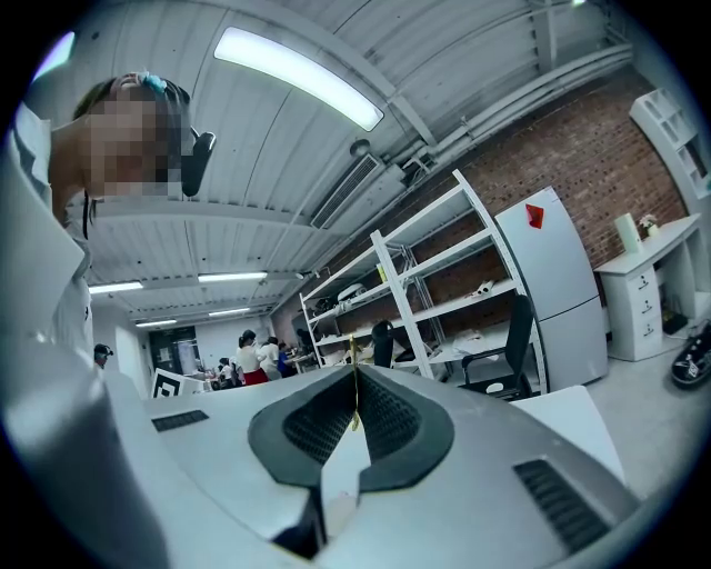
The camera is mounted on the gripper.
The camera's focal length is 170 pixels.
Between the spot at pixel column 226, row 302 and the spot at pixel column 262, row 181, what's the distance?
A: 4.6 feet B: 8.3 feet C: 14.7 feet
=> C
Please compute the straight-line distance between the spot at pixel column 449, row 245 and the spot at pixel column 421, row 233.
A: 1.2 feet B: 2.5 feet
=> A
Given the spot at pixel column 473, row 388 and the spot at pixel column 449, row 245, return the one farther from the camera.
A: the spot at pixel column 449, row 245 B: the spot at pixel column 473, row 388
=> A
